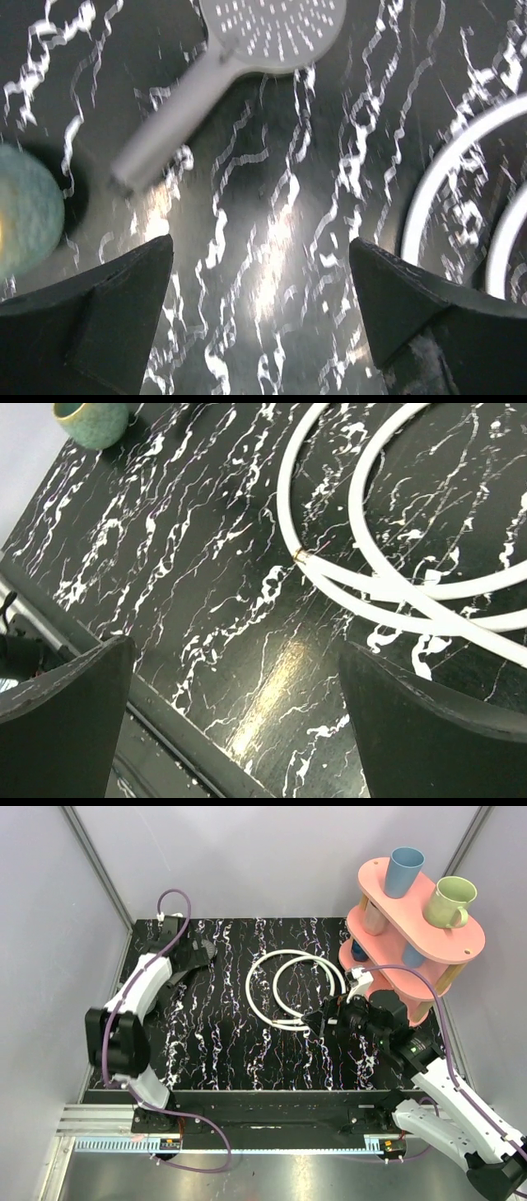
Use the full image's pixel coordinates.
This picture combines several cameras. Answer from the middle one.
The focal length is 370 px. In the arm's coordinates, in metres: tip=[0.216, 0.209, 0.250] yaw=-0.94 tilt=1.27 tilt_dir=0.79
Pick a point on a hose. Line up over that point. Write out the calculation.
Hose: at (283, 479)
Spot straight below the gripper: (349, 694)
Error right in the picture ≈ -0.044 m
Error up in the picture ≈ 0.246 m
Picture right, in the arm's axes = (cos(yaw), sin(yaw)) = (cos(-0.94), sin(-0.94)) = (0.590, -0.808)
Picture up, in the arm's axes = (-sin(yaw), cos(yaw)) = (0.808, 0.590)
Move = error right * picture right + error up * picture up = -0.044 * (0.590, -0.808) + 0.246 * (0.808, 0.590) = (0.173, 0.181) m
Target = tip + move = (0.216, 0.209) + (0.173, 0.181) = (0.389, 0.390) m
Distance to move = sqrt(0.173^2 + 0.181^2) = 0.250 m
Already lined up (within 0.02 m)? 0.250 >= 0.02, so no
